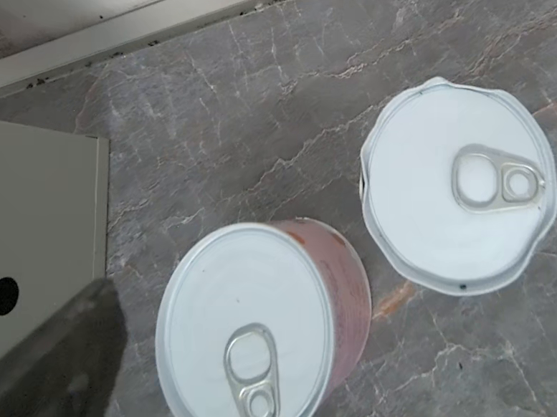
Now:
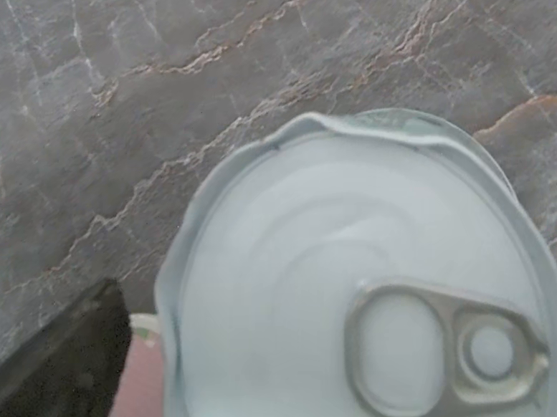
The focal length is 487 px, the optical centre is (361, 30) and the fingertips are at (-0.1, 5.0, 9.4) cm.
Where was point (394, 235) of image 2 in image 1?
[475, 129]
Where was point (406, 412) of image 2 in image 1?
[478, 202]
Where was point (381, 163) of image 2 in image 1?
[471, 100]
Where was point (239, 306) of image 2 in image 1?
[401, 158]
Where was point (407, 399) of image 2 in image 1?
[479, 199]
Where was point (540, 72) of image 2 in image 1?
[555, 90]
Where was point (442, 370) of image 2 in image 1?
[496, 187]
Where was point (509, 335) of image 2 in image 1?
[527, 177]
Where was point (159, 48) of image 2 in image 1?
[324, 62]
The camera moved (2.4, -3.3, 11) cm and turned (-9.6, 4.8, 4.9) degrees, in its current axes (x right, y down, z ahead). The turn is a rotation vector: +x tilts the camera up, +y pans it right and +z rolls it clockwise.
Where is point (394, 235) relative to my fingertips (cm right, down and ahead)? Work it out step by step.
Match in image 1: (475, 129)
Lens distortion: small
With the camera's turn undone = (475, 129) rotated by (9.6, -4.8, -4.9) degrees = (435, 37)
Parallax in y = 37 - 235 = -198 px
Pixels from centre = 37 - 30 = 7 px
Depth = (focal length * move down - pixels from centre * move ahead) / parallax = (487 * (-3.3) - 7 * 11) / (-198) = (-1607.1 - 77) / (-198) = -1684.1 / (-198) = 8.5 cm
Right of the camera: about 0.6 cm
Down from the camera: about 3.4 cm
From the fingertips = (right, down, depth) - fingertips = (0.6, 3.4, 8.5) - (-0.1, 5.0, 9.4) = (0.7, -1.6, -0.9) cm
Between the fingers? no
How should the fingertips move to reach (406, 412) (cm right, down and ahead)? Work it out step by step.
Match in image 1: (478, 202)
Lens distortion: small
With the camera's turn undone = (478, 202) rotated by (9.6, -4.8, -4.9) degrees = (442, 104)
Parallax in y = 104 - 412 = -308 px
Pixels from centre = 104 - 30 = 74 px
Depth = (focal length * move down - pixels from centre * move ahead) / parallax = (487 * (-3.3) - 74 * 11) / (-308) = (-1607.1 - 814) / (-308) = -2421.1 / (-308) = 7.9 cm
Right of the camera: about 0.7 cm
Down from the camera: about 5.8 cm
From the fingertips = (right, down, depth) - fingertips = (0.7, 5.8, 7.9) - (-0.1, 5.0, 9.4) = (0.8, 0.8, -1.5) cm
Between the fingers? yes
